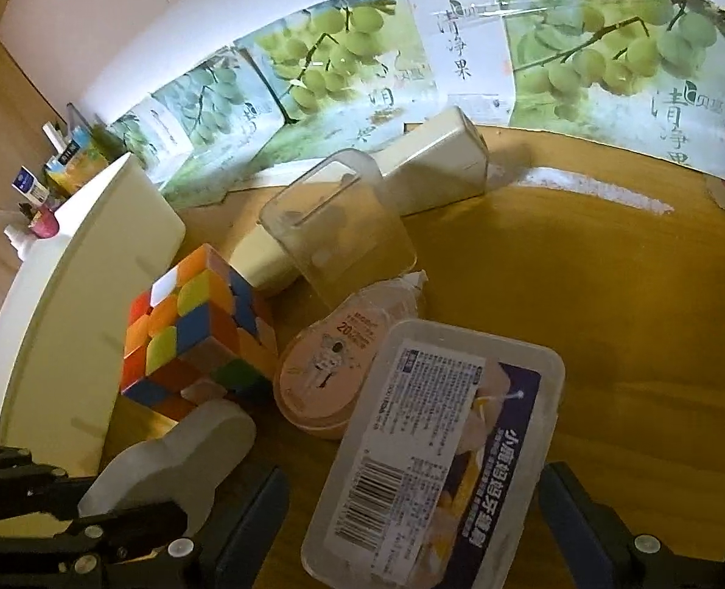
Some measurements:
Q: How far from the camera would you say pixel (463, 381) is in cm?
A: 10.4 cm
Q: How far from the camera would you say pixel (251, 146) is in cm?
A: 33.9 cm
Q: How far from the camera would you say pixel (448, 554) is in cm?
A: 7.8 cm
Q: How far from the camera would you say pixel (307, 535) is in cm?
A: 9.6 cm
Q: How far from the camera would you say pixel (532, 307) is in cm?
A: 14.5 cm
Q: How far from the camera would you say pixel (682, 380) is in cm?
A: 10.3 cm
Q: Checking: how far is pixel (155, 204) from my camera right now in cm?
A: 25.2 cm
